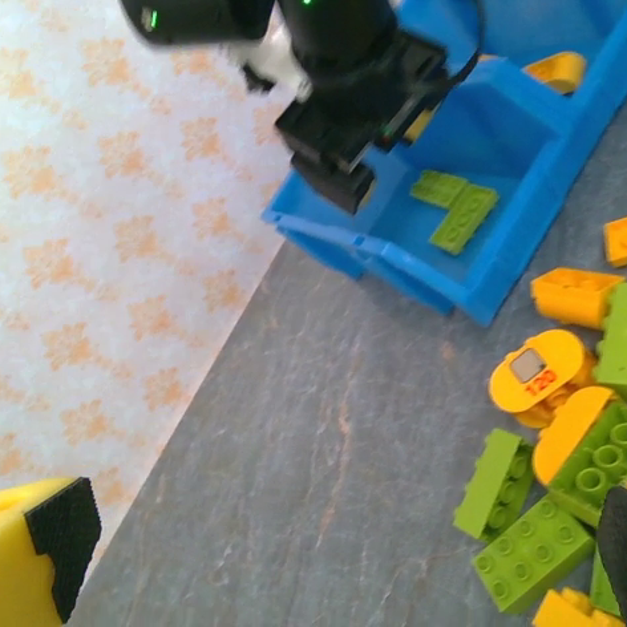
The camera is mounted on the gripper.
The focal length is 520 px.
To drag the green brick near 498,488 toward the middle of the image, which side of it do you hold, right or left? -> left
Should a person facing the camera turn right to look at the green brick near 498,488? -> no
